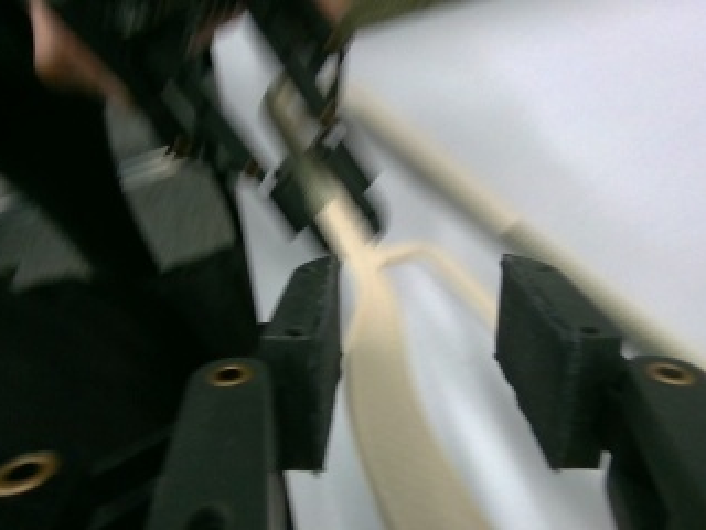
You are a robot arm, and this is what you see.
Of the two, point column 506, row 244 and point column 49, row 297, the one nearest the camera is point column 506, row 244.
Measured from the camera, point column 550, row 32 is 11 inches away.
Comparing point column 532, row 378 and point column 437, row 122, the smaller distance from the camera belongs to point column 532, row 378.
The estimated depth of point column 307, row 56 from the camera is 6 inches.
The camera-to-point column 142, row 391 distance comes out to 9 inches.
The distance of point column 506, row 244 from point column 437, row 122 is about 3 inches.
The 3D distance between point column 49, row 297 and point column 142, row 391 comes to 3 inches.
